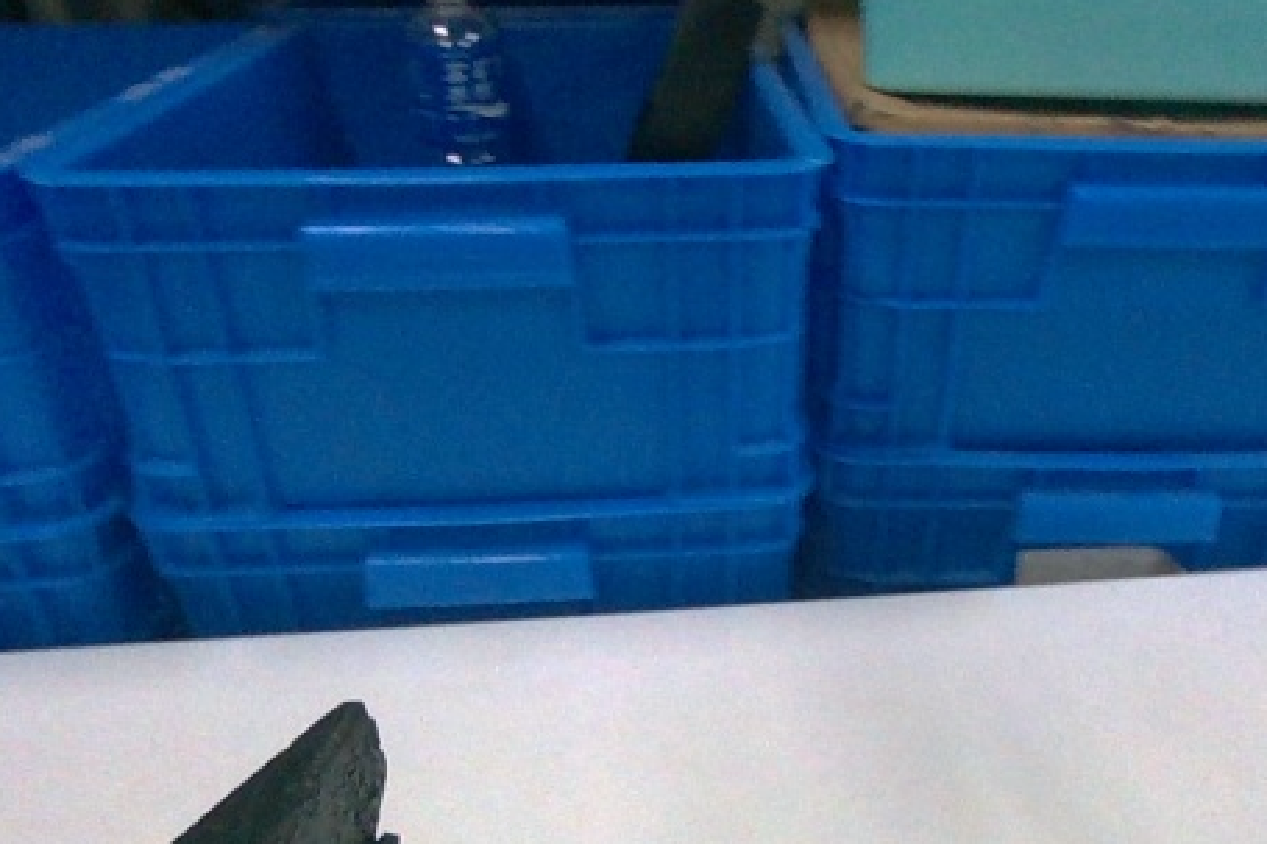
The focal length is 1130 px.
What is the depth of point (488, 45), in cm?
71.6
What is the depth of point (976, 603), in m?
0.541
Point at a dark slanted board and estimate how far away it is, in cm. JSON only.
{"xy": [691, 68], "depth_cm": 61.4}
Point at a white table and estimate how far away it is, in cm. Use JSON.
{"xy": [814, 742], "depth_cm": 45.8}
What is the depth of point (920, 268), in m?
0.516
